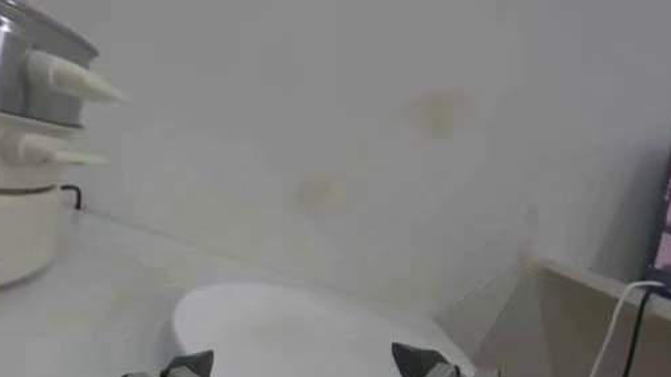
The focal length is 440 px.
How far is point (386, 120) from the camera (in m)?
0.70
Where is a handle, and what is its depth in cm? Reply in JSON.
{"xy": [55, 74], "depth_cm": 32.0}
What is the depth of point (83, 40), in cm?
36.5
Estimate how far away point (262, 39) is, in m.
0.68
